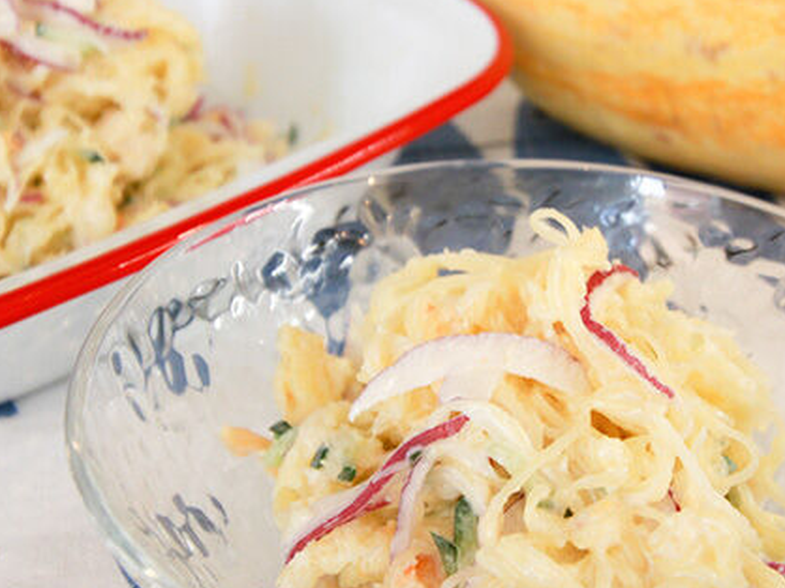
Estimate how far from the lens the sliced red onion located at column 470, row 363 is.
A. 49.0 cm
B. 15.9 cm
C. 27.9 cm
C
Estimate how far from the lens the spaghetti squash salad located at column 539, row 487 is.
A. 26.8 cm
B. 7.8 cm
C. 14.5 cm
A
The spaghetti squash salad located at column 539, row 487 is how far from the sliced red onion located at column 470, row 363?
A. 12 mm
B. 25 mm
B
